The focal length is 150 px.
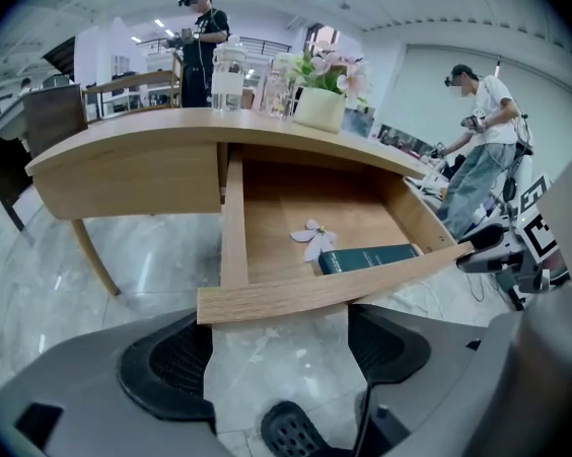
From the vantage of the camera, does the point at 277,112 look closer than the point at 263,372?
No

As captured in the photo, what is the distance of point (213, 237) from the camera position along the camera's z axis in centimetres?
58.0

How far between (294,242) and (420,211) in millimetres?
259

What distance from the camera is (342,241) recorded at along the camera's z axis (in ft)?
0.682

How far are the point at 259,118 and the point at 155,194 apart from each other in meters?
0.218

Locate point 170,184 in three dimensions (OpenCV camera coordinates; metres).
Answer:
(-0.140, -0.055, 0.157)

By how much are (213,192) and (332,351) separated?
0.496 m

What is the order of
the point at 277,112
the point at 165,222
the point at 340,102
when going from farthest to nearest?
the point at 165,222
the point at 277,112
the point at 340,102

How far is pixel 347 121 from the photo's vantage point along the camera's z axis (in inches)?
94.91

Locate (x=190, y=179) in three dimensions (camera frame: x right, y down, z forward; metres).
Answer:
(-0.113, -0.059, 0.160)

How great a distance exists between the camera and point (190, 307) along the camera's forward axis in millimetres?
368

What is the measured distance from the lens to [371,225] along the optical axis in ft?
0.824

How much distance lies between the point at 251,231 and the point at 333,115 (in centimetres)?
26.6

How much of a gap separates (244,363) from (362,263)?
1.253 feet

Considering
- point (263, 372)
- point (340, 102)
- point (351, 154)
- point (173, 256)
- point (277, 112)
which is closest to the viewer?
point (351, 154)

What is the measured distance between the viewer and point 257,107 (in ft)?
1.542

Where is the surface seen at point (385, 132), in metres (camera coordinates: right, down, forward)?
(1.877, -1.809, 2.333)

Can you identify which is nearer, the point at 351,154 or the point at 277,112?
the point at 351,154

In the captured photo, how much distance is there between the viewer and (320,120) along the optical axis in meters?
0.256

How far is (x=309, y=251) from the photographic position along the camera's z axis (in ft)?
0.592

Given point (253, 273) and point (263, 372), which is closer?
point (253, 273)

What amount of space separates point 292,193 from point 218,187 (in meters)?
0.121

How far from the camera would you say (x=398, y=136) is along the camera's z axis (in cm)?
216.3
